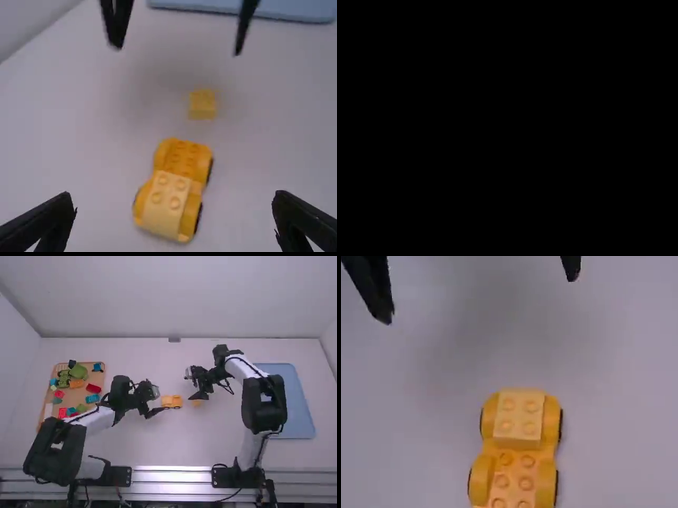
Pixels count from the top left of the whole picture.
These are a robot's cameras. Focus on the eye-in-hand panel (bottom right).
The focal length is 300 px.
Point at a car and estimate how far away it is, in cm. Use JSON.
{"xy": [514, 474], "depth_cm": 20.1}
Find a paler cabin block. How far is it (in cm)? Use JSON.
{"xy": [519, 416], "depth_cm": 20.2}
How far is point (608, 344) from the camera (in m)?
0.28
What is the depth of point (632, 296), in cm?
30.4
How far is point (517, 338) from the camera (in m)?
0.28
